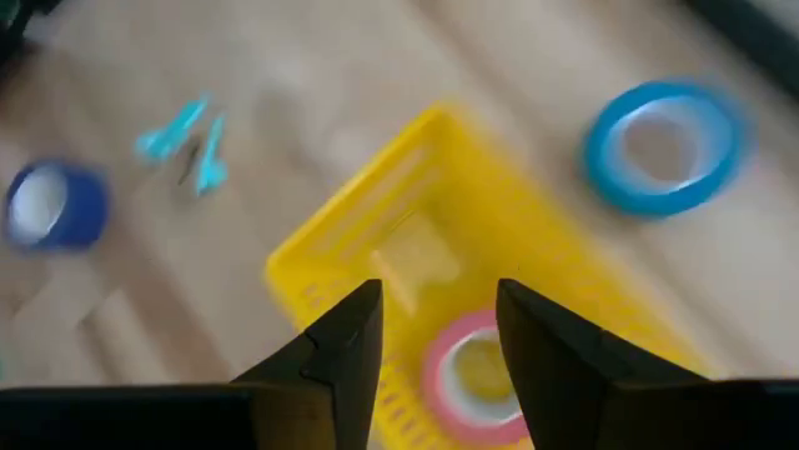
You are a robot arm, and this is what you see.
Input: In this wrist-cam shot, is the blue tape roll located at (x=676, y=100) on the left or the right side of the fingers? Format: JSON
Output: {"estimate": "right"}
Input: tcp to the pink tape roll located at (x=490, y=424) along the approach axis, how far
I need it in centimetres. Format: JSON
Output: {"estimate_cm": 4.7}
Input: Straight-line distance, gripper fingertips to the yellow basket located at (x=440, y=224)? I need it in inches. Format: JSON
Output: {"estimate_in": 4.7}
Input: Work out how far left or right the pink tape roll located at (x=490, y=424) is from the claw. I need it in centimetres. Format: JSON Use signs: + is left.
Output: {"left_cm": -2.8}
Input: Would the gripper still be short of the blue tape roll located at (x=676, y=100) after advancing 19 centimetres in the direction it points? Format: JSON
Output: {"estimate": false}
